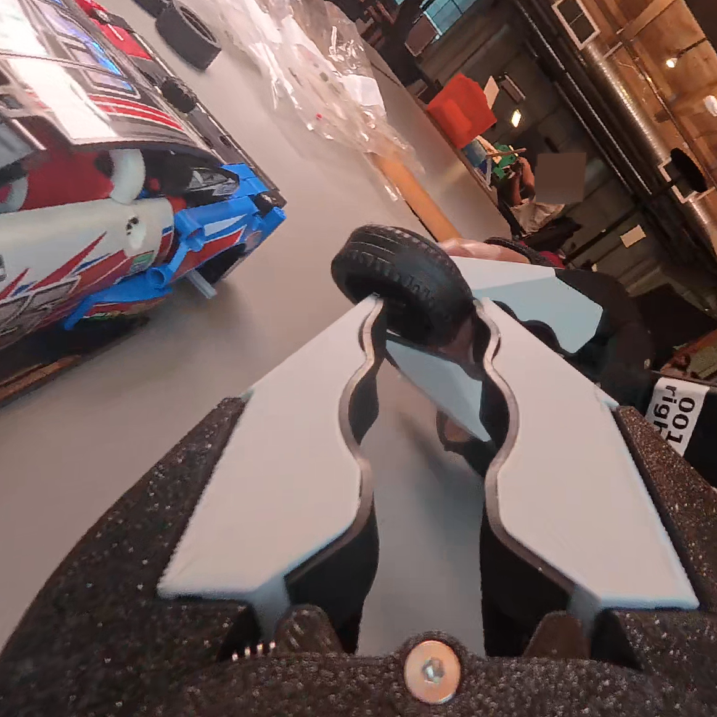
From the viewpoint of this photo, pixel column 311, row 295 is 12.7 inches away.
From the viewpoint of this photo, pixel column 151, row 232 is 6.7 inches away.
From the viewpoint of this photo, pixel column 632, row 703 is 1.8 inches away.
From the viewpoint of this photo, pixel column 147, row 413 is 7.2 inches away.
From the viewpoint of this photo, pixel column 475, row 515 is 12.2 inches away.
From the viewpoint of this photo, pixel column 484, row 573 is 3.0 inches away.
